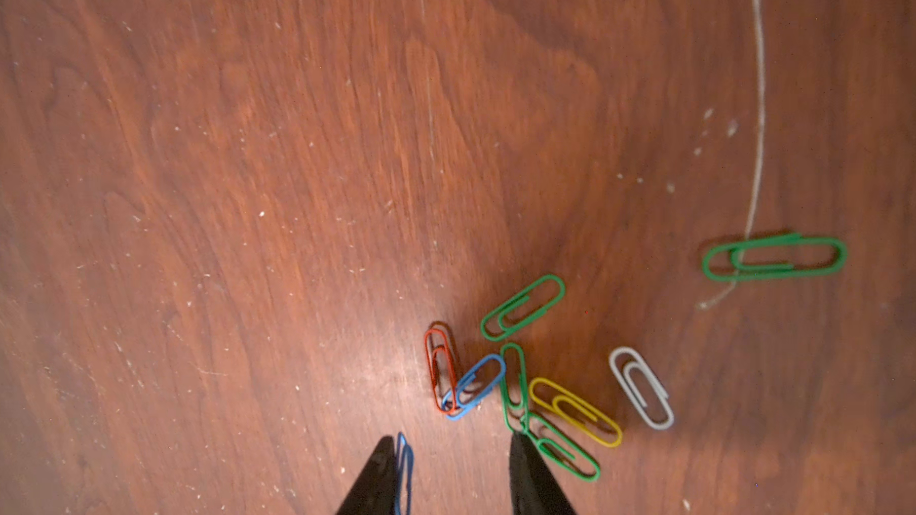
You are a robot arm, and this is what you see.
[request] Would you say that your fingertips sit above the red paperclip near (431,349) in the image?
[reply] No
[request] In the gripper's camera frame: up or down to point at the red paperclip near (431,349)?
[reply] Up
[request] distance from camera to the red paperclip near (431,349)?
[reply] 112 mm
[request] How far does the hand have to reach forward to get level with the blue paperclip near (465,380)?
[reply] 20 mm
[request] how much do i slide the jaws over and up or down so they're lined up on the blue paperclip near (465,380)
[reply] Right by 2 mm, then up by 7 mm
